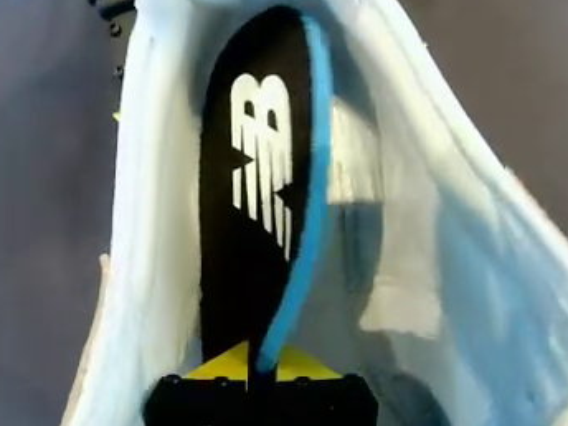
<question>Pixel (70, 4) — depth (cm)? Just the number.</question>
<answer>19</answer>
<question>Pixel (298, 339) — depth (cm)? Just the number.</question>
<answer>15</answer>
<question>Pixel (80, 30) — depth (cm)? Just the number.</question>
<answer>18</answer>
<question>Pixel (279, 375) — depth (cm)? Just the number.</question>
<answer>9</answer>
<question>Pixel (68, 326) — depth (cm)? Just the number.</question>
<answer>16</answer>
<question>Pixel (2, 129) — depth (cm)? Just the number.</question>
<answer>18</answer>
